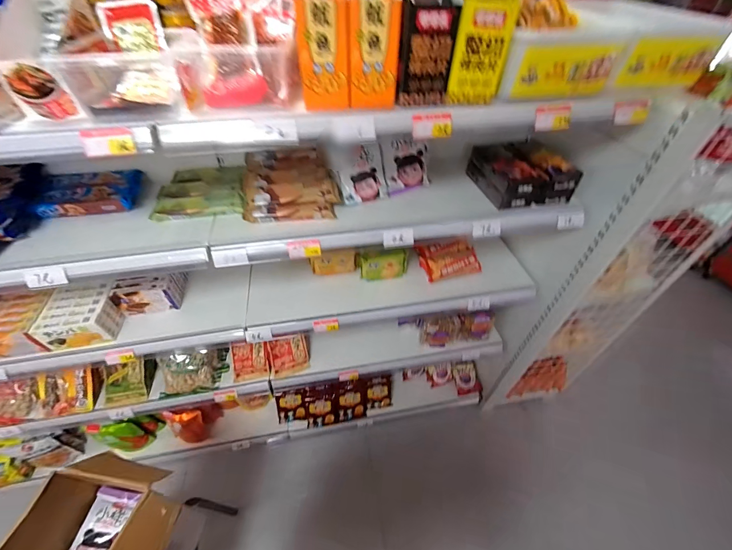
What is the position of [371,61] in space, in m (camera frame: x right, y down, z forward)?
(0.008, -0.325, 0.482)

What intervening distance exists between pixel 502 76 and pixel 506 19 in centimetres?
7.7

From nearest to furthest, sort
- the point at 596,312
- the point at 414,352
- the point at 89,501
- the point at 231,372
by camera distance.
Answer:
1. the point at 89,501
2. the point at 596,312
3. the point at 231,372
4. the point at 414,352

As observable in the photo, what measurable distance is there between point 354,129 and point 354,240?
247mm

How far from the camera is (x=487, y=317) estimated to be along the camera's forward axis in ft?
3.712

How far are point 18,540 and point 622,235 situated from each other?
142.8 centimetres

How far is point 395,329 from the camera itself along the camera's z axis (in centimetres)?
123.4

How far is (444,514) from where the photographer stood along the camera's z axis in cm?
120.9

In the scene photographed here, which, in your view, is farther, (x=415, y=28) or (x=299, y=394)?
(x=299, y=394)

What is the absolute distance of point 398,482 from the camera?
130.1 centimetres

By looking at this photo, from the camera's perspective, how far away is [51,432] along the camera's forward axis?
1210 mm

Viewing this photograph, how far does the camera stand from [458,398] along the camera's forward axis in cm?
141.0

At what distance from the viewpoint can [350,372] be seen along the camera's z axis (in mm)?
1133

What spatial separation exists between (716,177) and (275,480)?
170.2cm

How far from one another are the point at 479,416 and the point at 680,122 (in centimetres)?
122.8

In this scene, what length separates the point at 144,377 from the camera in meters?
1.087

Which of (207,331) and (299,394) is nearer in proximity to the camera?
(207,331)

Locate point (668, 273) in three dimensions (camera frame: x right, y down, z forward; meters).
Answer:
(0.872, -0.006, 0.915)

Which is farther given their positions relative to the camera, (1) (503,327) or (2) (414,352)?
(2) (414,352)

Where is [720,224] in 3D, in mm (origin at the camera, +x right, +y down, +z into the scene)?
(891, -127, 798)

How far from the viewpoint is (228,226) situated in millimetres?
719

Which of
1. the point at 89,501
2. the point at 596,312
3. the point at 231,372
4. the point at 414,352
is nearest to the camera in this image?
the point at 89,501

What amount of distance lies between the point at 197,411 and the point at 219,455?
0.253 m
